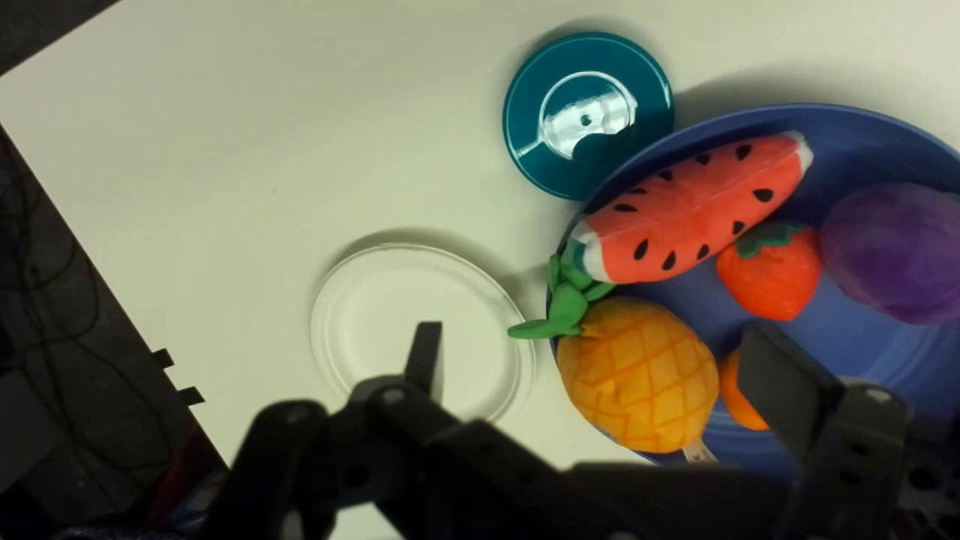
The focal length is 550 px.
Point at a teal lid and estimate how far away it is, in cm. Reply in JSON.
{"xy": [589, 115], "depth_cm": 32.8}
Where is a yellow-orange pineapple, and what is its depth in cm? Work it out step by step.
Position in the image: (637, 376)
Opposite edges: (547, 317), (709, 417)
Span in the image = sqrt((709 - 547)**2 + (417 - 317)**2) = 190 px
Actual span ~ 10.7 cm
Depth = focal length * actual span / span in the image = 550 * 10.7 / 190 = 31.0 cm
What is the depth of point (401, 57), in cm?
34.1
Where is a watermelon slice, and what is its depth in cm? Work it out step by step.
Position in the image: (698, 205)
Opposite edges: (583, 272), (805, 145)
Span in the image = sqrt((805 - 583)**2 + (272 - 145)**2) = 256 px
Actual span ~ 13.1 cm
Depth = focal length * actual span / span in the image = 550 * 13.1 / 256 = 28.1 cm
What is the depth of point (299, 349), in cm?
45.9
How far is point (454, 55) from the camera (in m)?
0.334
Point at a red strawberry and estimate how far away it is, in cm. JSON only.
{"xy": [771, 271], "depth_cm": 29.2}
